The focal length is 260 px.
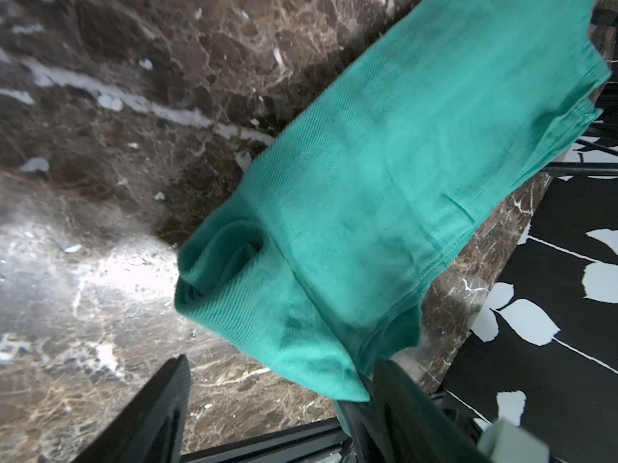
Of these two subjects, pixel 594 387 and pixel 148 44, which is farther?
pixel 594 387

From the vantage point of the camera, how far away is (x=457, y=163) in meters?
0.245

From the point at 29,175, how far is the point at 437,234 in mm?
292

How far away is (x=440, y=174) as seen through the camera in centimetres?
23.6

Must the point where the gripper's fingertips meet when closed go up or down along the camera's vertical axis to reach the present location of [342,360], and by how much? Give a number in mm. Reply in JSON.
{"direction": "down", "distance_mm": 38}

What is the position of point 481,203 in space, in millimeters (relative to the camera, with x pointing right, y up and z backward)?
(180, 28, -289)

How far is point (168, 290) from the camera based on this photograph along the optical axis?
5.52 inches

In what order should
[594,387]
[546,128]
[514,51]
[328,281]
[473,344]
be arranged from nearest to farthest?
[328,281] → [514,51] → [546,128] → [594,387] → [473,344]

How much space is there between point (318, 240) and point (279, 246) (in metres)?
0.032

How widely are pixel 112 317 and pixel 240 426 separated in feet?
0.499

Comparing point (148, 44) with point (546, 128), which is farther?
point (546, 128)

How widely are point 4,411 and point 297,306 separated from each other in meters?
0.148

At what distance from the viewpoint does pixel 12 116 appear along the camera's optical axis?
8.3cm

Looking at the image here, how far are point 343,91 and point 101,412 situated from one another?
0.733ft

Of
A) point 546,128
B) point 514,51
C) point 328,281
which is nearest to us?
point 328,281

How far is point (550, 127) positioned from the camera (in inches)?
11.72

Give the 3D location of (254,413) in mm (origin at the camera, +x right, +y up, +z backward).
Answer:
(-48, -149, -226)

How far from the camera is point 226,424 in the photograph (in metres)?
0.208

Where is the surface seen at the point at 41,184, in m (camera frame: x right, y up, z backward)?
(-0.106, 0.017, -0.093)

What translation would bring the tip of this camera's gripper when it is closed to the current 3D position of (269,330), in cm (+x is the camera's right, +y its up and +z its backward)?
(-1.4, -0.2, -4.4)

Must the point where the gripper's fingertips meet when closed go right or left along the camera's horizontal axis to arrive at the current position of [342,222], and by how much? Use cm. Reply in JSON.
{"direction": "right", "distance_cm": 3.0}

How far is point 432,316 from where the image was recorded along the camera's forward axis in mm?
425

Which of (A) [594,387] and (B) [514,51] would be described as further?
(A) [594,387]

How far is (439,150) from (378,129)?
0.077 meters

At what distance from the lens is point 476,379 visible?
63.9 cm

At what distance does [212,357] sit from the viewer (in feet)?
0.578

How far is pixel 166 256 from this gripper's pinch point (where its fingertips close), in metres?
0.086
